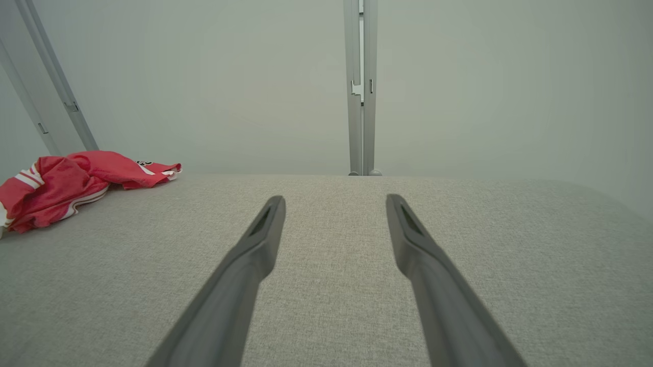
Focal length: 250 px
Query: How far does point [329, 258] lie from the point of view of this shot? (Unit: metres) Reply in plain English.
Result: The z-distance from the camera to point [329, 258] is 0.278 m.
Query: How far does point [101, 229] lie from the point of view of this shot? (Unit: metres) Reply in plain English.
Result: The z-distance from the camera to point [101, 229] is 0.362 m.
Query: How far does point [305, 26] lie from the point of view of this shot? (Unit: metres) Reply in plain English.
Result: The z-distance from the camera to point [305, 26] is 0.625 m.
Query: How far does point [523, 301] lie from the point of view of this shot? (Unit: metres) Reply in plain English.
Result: The z-distance from the camera to point [523, 301] is 0.220 m.
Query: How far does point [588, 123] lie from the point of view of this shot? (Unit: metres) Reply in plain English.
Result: The z-distance from the camera to point [588, 123] is 0.600 m.
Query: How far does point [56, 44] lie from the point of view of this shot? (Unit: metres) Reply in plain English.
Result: The z-distance from the camera to point [56, 44] is 0.763 m.
